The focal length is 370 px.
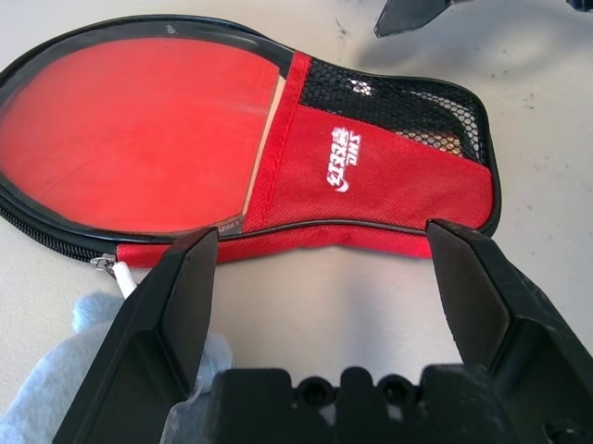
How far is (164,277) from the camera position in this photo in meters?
0.091

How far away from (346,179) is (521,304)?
0.123 meters

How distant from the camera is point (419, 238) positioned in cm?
18.7

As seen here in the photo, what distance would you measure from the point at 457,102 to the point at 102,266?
0.228 metres

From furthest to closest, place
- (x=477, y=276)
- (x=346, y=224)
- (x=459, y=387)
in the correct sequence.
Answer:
(x=346, y=224), (x=477, y=276), (x=459, y=387)

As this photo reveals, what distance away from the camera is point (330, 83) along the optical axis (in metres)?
0.231

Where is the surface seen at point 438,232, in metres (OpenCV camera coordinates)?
(0.045, 0.003, 0.114)

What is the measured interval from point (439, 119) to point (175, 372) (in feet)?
0.687

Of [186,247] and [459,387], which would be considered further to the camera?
[186,247]

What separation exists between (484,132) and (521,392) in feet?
0.618

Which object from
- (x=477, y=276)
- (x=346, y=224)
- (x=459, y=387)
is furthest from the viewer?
(x=346, y=224)

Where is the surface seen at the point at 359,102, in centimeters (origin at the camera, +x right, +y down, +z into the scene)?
(4.0, -7.6, 22.6)

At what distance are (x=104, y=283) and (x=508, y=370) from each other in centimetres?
16.7

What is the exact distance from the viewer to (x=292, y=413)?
0.200 ft

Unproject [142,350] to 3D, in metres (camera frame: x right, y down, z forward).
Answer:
(-0.032, 0.027, 0.077)

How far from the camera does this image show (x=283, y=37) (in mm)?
284

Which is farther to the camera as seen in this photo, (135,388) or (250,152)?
(250,152)

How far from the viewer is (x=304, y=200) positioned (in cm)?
18.8

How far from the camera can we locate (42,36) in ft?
0.821

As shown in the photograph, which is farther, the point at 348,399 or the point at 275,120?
the point at 275,120

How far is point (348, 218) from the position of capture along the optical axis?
0.187m

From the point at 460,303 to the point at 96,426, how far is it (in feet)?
0.286

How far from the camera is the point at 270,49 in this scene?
0.247 m
